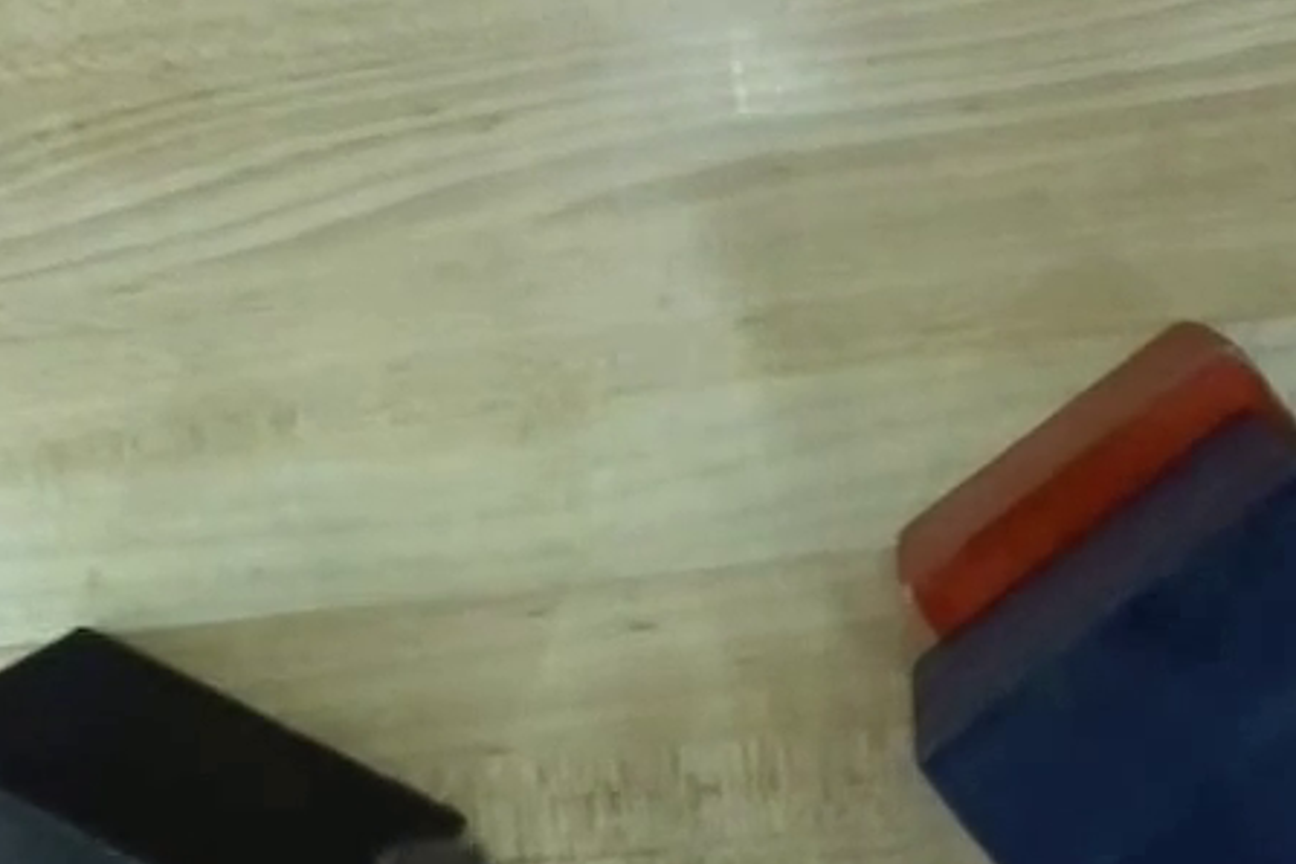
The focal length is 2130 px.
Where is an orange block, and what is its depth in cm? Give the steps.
Location: (1178, 392)
Edges: (900, 576), (1254, 365)
Apparent span = √((1254 − 900)² + (576 − 365)²) = 412 px
True span ≈ 5.0 cm
Distance = focal length × true span ÷ apparent span = 2130 × 5.0 ÷ 412 = 25.8 cm
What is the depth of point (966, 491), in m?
0.294
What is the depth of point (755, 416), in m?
0.309
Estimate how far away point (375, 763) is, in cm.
32.7
